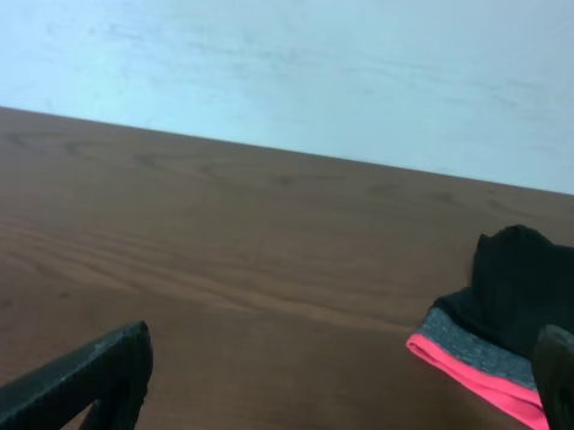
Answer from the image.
> how should the end effector move to reach the pink cloth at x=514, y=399, relative to itself
Options: right: 0.12 metres, then up: 0.16 metres, then forward: 0.12 metres | right: 0.12 metres, then down: 0.16 metres, then forward: 0.12 metres | left: 0.12 metres, then up: 0.16 metres, then forward: 0.12 metres | left: 0.12 metres, then down: 0.16 metres, then forward: 0.12 metres
right: 0.12 metres, then down: 0.16 metres, then forward: 0.12 metres
> How much more must the gripper move forward for its fingers to be level with the dark garment at x=543, y=284?
Options: 0.21 metres | 0.44 metres
0.21 metres
> Where does the dark garment at x=543, y=284 sit laterally compared with the fingertips?
Options: right: 0.17 metres | left: 0.17 metres
right: 0.17 metres
